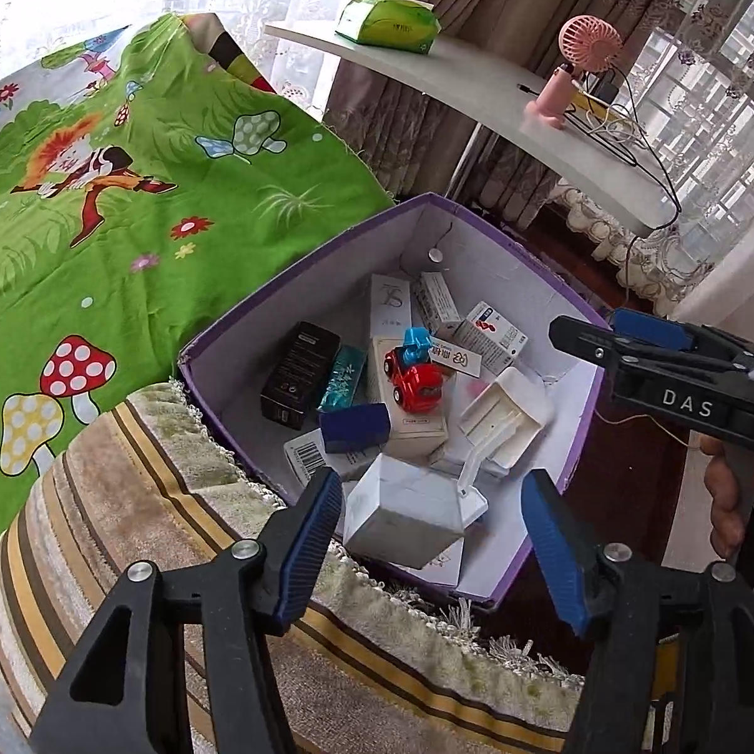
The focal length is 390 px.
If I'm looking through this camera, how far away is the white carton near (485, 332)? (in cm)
39.2 centimeters

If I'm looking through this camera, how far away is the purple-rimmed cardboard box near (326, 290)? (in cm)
32.7 centimeters

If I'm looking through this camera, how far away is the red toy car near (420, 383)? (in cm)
28.1 centimeters

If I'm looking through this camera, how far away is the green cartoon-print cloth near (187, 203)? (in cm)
26.4 centimeters

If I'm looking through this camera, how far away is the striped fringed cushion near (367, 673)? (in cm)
9.4 centimeters

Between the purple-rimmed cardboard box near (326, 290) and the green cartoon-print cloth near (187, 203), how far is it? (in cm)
15.6 centimeters

